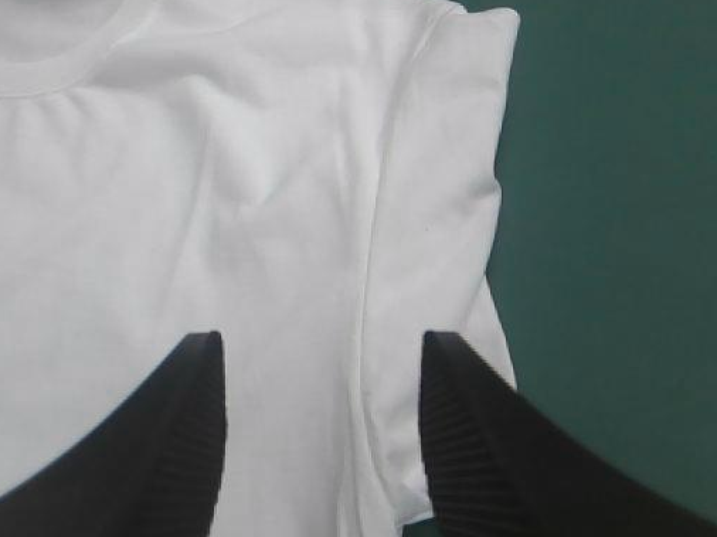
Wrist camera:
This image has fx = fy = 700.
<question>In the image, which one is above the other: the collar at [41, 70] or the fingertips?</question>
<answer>the collar at [41, 70]</answer>
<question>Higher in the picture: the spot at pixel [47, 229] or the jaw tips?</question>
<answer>the spot at pixel [47, 229]</answer>
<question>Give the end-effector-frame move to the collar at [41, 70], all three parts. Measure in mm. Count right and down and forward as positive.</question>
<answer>-150, -2, 287</answer>
